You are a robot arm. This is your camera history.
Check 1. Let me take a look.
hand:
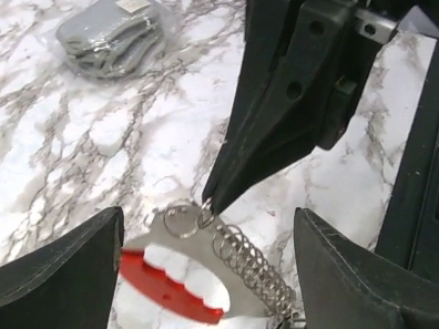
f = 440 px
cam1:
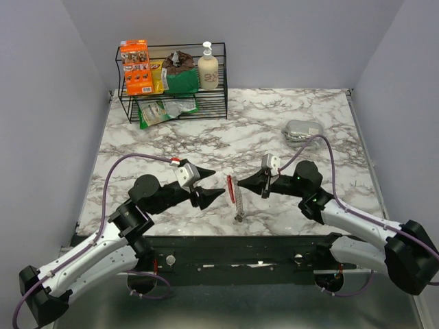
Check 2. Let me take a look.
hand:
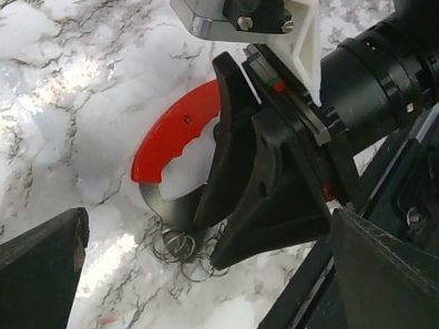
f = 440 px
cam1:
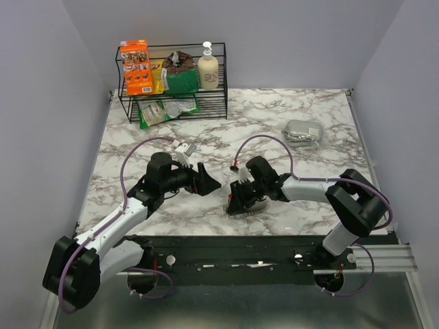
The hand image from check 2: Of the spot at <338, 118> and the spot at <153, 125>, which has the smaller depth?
spot at <338, 118>
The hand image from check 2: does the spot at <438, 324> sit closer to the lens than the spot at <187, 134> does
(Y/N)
Y.
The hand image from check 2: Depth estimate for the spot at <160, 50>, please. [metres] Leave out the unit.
0.318
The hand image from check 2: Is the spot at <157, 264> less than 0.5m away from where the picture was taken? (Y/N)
Y.
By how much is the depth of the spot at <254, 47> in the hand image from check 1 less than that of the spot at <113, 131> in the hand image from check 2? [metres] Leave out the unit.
0.059
